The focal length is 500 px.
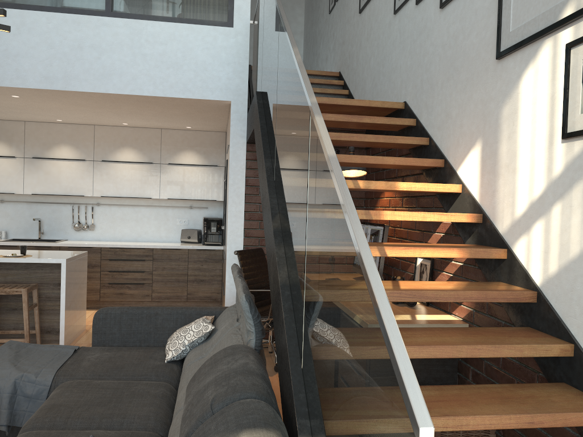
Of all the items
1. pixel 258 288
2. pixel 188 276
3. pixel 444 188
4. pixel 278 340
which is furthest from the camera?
pixel 188 276

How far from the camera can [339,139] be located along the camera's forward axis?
136 inches

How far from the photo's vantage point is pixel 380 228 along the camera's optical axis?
4104 millimetres

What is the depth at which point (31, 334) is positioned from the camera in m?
4.85

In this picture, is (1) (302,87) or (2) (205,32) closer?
(1) (302,87)

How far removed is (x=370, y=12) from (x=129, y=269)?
4227mm

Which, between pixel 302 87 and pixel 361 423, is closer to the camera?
pixel 361 423

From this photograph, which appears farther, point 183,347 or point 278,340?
point 183,347

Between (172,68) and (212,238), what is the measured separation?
2.63m

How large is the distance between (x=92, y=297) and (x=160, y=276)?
2.90 feet

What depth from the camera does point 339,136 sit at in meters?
3.45

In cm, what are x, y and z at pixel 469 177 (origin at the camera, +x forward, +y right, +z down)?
(299, 105, -24)

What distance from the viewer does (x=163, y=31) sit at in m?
4.75

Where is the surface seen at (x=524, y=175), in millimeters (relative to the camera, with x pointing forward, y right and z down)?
(2452, 1132, -209)

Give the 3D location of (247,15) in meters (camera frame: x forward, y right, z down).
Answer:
(4.86, -0.42, -1.95)

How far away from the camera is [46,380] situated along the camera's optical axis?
2.81 metres

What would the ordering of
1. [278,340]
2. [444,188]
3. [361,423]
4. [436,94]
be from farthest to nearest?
[436,94] > [444,188] > [278,340] > [361,423]

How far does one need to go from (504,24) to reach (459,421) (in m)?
2.01

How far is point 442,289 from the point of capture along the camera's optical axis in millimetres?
2296

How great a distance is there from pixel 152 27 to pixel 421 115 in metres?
2.69

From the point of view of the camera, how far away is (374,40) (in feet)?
16.0

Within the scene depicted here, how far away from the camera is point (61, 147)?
660 centimetres

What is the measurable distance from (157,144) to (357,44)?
2.97 meters
